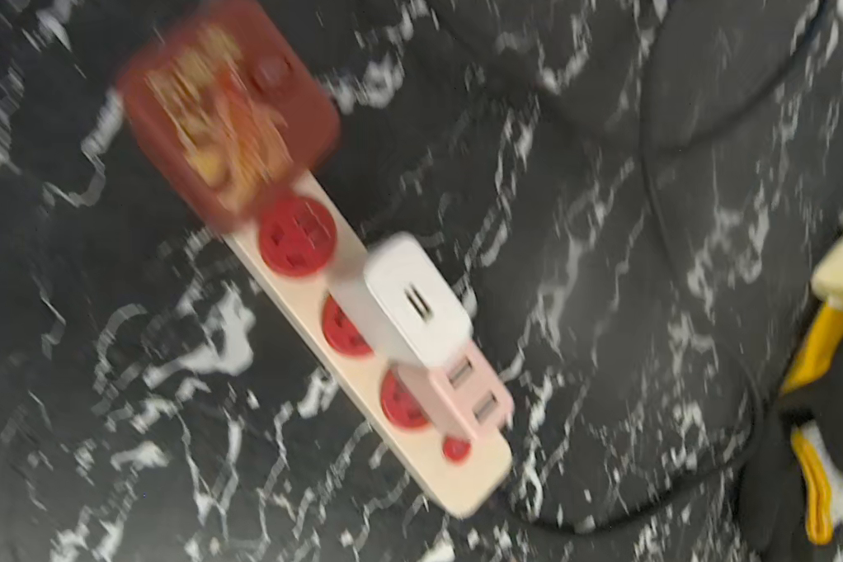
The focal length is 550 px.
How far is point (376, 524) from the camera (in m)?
0.30
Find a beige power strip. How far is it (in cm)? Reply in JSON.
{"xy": [456, 483], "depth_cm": 28.0}
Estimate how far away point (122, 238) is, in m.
0.25
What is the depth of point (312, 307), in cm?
25.7
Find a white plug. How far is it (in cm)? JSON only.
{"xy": [396, 297], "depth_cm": 20.6}
